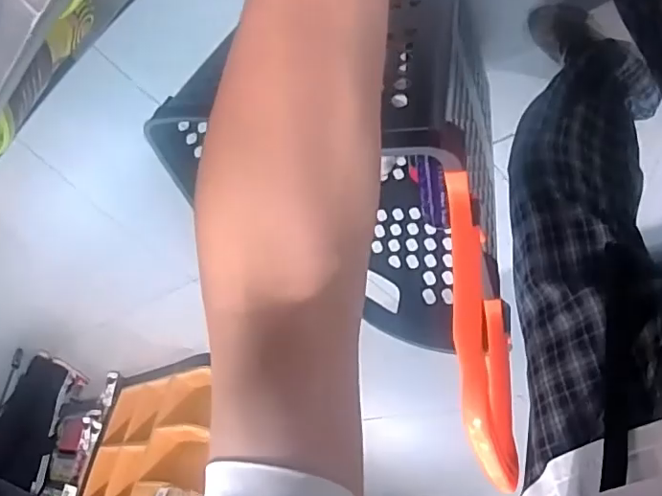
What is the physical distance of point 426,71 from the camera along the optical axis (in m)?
0.633

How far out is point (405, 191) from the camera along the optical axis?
1002 millimetres

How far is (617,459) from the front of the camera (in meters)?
0.420

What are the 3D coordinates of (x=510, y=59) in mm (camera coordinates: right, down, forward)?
(356, -385, 1122)

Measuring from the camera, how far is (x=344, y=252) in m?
0.266

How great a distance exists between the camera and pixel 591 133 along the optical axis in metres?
0.677

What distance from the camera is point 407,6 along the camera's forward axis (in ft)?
2.496

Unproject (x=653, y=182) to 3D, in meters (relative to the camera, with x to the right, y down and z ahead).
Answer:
(0.724, -0.149, 1.195)

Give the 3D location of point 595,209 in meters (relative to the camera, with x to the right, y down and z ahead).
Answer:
(0.274, -0.040, 0.575)

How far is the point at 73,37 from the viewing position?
652mm

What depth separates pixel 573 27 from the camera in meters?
0.969

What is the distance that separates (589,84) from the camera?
2.671ft
